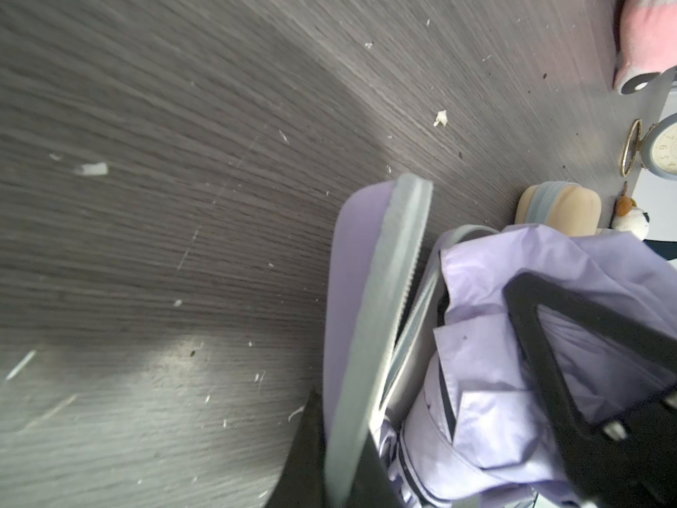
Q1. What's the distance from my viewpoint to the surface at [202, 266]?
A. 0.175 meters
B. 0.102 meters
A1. B

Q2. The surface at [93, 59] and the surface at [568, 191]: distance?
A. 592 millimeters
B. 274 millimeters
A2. B

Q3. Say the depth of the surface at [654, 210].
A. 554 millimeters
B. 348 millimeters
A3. A

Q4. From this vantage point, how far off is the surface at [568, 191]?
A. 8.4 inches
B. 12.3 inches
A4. A

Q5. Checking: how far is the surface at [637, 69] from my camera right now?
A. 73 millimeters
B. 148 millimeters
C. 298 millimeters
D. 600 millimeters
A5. C

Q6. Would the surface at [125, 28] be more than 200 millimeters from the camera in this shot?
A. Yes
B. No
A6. B

